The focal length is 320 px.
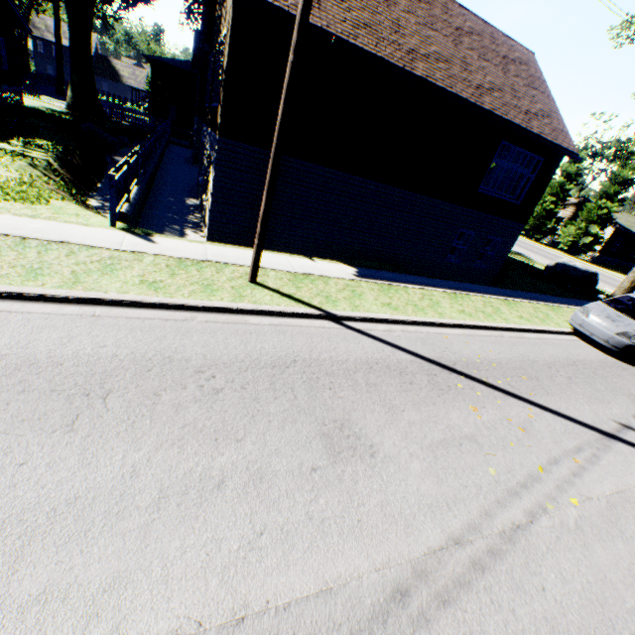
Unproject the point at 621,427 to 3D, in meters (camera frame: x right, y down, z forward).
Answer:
(5.90, 2.13, 6.16)

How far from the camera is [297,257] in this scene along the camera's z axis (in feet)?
30.9

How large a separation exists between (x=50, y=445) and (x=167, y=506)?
128cm

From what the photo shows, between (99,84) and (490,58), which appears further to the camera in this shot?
(99,84)

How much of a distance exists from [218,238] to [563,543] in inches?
454

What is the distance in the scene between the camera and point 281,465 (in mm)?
3439

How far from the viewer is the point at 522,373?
23.1 ft

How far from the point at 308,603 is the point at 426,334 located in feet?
19.4

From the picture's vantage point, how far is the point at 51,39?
66312mm

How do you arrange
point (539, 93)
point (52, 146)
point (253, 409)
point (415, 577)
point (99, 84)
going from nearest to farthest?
1. point (415, 577)
2. point (253, 409)
3. point (52, 146)
4. point (539, 93)
5. point (99, 84)

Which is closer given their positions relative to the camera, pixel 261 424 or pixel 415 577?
pixel 415 577

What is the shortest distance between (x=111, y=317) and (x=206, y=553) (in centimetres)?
372

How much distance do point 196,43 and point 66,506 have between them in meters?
32.2

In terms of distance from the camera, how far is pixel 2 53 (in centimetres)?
1945

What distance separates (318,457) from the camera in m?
3.66

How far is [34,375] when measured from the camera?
3.59 metres

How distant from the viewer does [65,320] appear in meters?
4.52

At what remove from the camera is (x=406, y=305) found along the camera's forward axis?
27.7 feet

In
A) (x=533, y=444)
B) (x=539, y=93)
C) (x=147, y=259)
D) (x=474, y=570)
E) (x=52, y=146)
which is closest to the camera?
(x=474, y=570)

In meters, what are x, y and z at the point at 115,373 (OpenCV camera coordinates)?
(-2.50, 0.69, 3.93)

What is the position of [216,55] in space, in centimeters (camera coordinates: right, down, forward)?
(-385, -1002, 1212)

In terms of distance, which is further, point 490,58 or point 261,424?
point 490,58

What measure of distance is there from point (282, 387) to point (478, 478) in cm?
281
